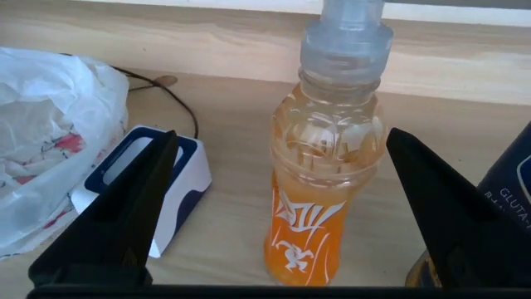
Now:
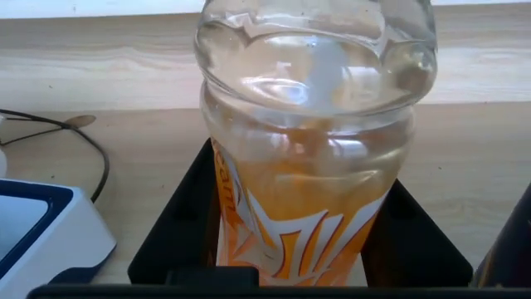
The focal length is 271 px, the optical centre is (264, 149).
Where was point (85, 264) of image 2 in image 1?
[198, 189]
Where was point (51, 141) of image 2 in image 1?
[148, 96]
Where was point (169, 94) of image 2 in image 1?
[238, 65]
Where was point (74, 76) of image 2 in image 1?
[164, 43]
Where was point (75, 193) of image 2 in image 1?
[198, 144]
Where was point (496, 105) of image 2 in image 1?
out of view
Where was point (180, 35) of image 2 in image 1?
[256, 18]
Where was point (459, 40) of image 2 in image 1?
[510, 47]
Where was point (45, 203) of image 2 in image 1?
[182, 149]
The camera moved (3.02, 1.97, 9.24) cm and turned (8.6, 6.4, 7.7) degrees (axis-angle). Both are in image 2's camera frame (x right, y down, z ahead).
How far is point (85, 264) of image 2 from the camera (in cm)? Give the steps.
Match in image 1: (198, 189)
Lens distortion: small
Without the rotation = (198, 189) rotated by (-8.6, -6.4, -7.7) degrees = (171, 245)
Shift in x = 171 − 85 = 86 px
Pixels from centre = 171 − 264 = -93 px
Depth = (focal length × move right − pixels from centre × move ahead) / shift = (271 × 3.02 − (-93) × 9.24) / 86 = (818.42 − (-859.32)) / 86 = 1677.74 / 86 = 19.5 cm
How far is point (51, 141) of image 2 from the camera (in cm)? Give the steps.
Match in image 1: (148, 96)
Lens distortion: small
Without the rotation = (148, 96) rotated by (-8.6, -6.4, -7.7) degrees = (109, 154)
Shift in x = 109 − 51 = 58 px
Pixels from centre = 109 − 264 = -155 px
Depth = (focal length × move right − pixels from centre × move ahead) / shift = (271 × 3.02 − (-155) × 9.24) / 58 = (818.42 − (-1432.2)) / 58 = 2250.62 / 58 = 38.8 cm
